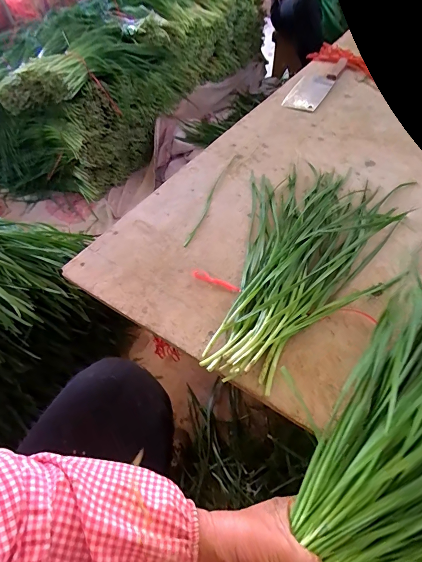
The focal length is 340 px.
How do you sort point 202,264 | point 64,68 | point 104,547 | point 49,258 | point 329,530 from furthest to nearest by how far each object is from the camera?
point 64,68
point 49,258
point 202,264
point 329,530
point 104,547

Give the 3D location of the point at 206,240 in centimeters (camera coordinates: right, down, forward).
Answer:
(-0.7, -6.7, 55.0)

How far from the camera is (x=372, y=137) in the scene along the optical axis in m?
0.708

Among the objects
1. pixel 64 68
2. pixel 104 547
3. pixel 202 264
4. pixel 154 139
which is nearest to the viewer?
pixel 104 547

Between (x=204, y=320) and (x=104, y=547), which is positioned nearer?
(x=104, y=547)

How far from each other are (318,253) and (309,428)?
24.7 centimetres

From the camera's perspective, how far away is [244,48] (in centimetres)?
137.9

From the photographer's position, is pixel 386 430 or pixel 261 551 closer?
pixel 261 551

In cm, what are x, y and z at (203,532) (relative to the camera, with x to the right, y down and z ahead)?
(-0.7, 21.3, 28.4)

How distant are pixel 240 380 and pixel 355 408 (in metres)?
0.129

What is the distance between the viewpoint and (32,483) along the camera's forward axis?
0.874 feet

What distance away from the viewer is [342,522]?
28.6 centimetres

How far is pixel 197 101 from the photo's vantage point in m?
1.311

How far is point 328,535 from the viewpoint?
285mm

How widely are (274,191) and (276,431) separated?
0.480 metres

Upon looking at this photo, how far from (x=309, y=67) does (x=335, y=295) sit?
76.0 cm

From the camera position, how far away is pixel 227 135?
2.401ft

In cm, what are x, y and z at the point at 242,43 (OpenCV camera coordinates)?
(12.5, -95.5, 135.1)

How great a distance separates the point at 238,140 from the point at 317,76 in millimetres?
361

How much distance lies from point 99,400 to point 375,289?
38.2 cm

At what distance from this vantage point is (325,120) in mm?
767

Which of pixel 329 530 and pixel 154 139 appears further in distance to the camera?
pixel 154 139

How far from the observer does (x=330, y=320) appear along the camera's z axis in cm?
44.7
